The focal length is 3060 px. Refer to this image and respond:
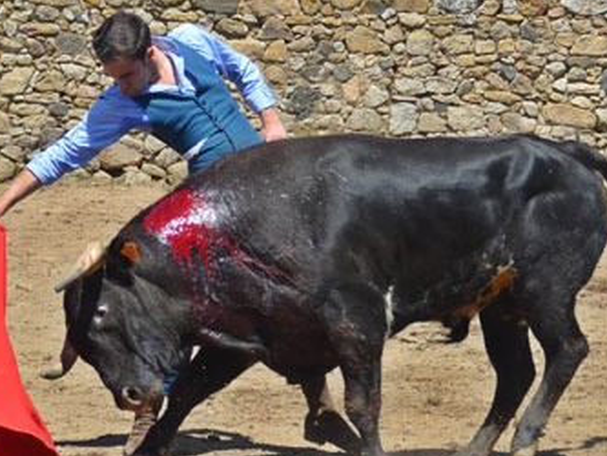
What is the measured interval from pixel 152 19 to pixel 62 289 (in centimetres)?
1294

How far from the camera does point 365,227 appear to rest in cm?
1048

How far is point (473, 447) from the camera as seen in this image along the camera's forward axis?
37.2ft

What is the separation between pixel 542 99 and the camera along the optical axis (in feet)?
81.1

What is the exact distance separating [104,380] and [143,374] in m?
0.18

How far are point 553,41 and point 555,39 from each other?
0.09 ft

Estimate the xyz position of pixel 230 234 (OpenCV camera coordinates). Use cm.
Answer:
(-25, 2, 1041)

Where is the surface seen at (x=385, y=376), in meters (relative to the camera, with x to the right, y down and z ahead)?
(0.39, 0.71, 14.71)

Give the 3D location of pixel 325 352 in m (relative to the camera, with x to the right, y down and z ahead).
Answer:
(0.08, 0.43, 10.59)

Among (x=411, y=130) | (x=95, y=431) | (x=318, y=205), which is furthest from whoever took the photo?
(x=411, y=130)

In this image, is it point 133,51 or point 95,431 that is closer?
point 133,51

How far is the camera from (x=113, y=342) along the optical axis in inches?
417

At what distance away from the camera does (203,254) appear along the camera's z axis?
10.4m

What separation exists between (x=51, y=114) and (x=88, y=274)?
1237 cm

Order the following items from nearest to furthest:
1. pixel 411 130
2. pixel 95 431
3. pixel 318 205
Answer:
pixel 318 205 → pixel 95 431 → pixel 411 130

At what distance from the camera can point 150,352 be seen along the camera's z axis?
10572 millimetres

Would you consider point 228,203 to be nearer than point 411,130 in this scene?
Yes

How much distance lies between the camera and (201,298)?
10.5 metres

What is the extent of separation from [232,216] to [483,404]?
11.5 ft

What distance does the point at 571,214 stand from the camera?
1094cm

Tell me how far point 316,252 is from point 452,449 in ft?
6.70

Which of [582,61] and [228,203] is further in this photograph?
[582,61]

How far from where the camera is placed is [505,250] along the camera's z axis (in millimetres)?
10846
